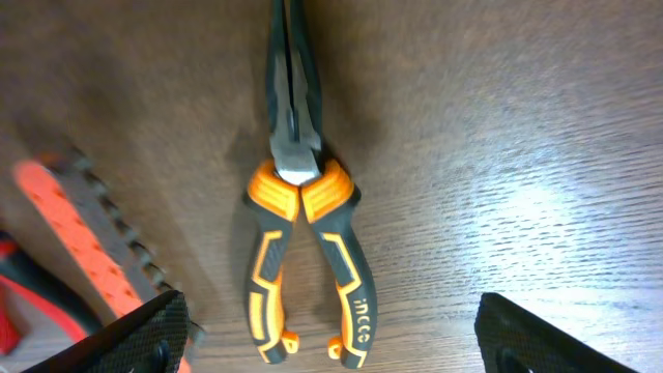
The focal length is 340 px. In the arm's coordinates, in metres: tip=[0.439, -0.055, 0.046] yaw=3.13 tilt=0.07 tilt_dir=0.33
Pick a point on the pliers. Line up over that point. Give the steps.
Pliers: at (295, 176)
Spot straight below the gripper: (334, 239)
Gap right in the image ≈ -0.013 m
Gap up in the image ≈ 0.024 m
Image right, in the arm's axes = (cos(yaw), sin(yaw)) = (cos(3.13), sin(3.13)) = (-1.000, 0.012)
Image up, in the arm's axes = (-sin(yaw), cos(yaw)) = (-0.012, -1.000)
Move = gap right × image right + gap up × image up = -0.013 × (-1.000, 0.012) + 0.024 × (-0.012, -1.000) = (0.013, -0.024) m
Target = tip + move = (0.439, -0.055) + (0.013, -0.024) = (0.452, -0.079) m
Distance to move = √(0.013² + (-0.024)²) = 0.027 m
Lined up already (within 0.02 m)? 0.027 ≥ 0.02, so no
